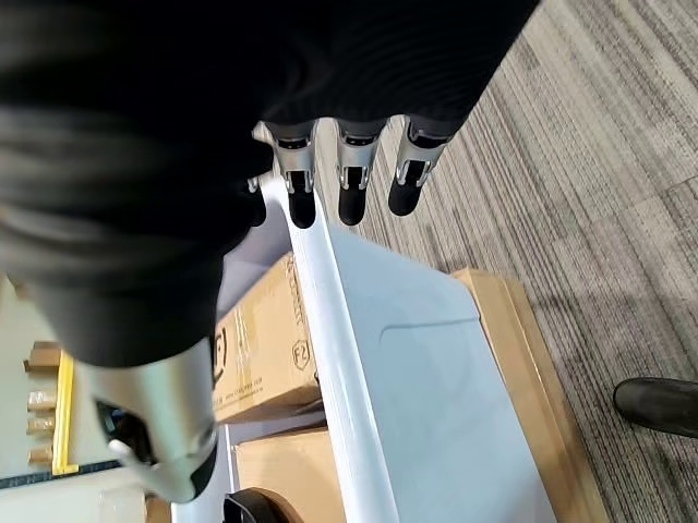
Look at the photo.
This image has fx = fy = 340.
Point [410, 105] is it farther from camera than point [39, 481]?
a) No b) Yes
a
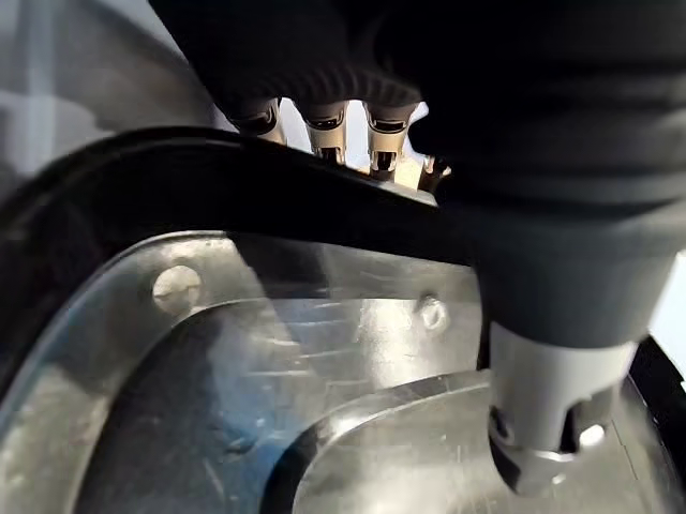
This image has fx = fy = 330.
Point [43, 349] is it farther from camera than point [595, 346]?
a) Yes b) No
a
